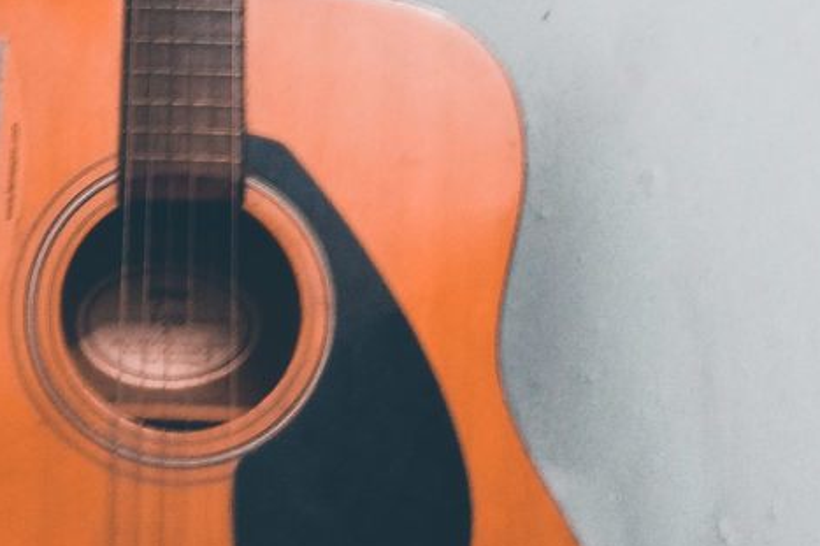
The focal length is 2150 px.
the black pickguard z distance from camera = 88.6cm
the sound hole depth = 97.8cm
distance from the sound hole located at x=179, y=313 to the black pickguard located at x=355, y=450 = 12.6cm
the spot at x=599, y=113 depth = 101.2cm
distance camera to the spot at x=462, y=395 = 89.4cm
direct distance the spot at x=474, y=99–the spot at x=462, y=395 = 12.9cm
